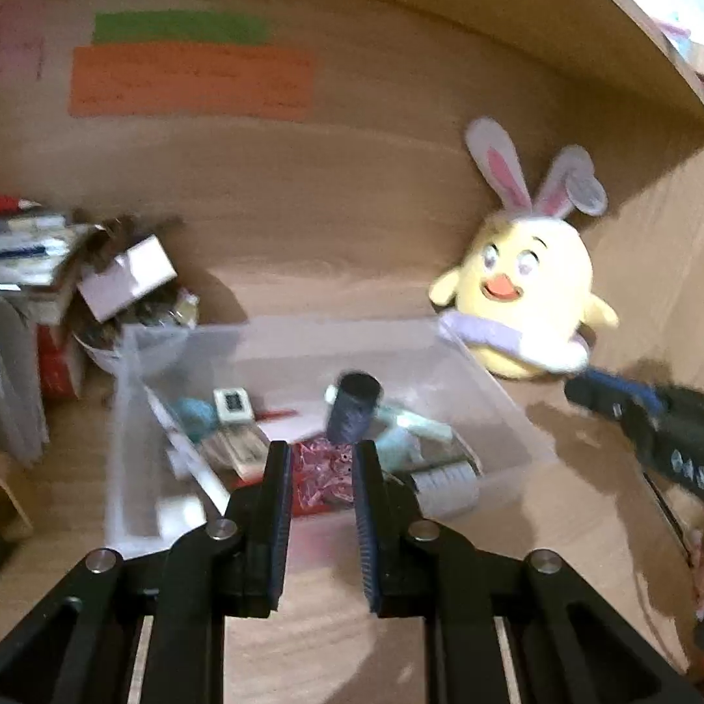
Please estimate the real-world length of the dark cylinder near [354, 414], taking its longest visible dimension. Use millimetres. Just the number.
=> 45
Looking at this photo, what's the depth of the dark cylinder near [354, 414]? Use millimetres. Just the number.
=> 218
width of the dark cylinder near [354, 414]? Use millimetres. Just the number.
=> 25
